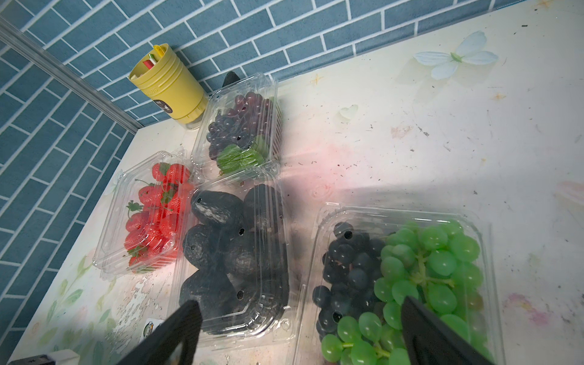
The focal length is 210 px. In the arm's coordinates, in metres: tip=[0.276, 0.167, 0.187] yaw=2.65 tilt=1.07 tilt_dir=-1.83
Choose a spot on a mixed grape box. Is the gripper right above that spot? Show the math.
Mixed grape box: at (386, 255)
Spot straight below the gripper: (345, 316)
Offset right in the picture ≈ 0.043 m
Offset up in the picture ≈ 0.046 m
Picture right, in the arm's axes = (cos(yaw), sin(yaw)) = (cos(2.65), sin(2.65)) = (-0.882, 0.472)
Picture up, in the arm's axes = (-sin(yaw), cos(yaw)) = (-0.472, -0.882)
Move = offset right × picture right + offset up × picture up = 0.043 × (-0.882, 0.472) + 0.046 × (-0.472, -0.882) = (-0.060, -0.020) m
Target = tip + move = (0.276, 0.167) + (-0.060, -0.020) = (0.216, 0.147) m
Length of the move = √((-0.060)² + (-0.020)²) = 0.063 m
Lined up (within 0.02 m)? 0.063 ≥ 0.02, so no
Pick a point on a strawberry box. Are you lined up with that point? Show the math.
Strawberry box: at (143, 228)
Spot straight below the gripper: (345, 316)
Offset right in the picture ≈ -0.332 m
Offset up in the picture ≈ 0.125 m
Picture right, in the arm's axes = (cos(yaw), sin(yaw)) = (cos(2.65), sin(2.65)) = (-0.882, 0.472)
Picture up, in the arm's axes = (-sin(yaw), cos(yaw)) = (-0.472, -0.882)
Move = offset right × picture right + offset up × picture up = -0.332 × (-0.882, 0.472) + 0.125 × (-0.472, -0.882) = (0.234, -0.267) m
Target = tip + move = (0.276, 0.167) + (0.234, -0.267) = (0.510, -0.100) m
Length of the move = √(0.234² + (-0.267)²) = 0.355 m
Lined up (within 0.02 m)? 0.355 ≥ 0.02, so no
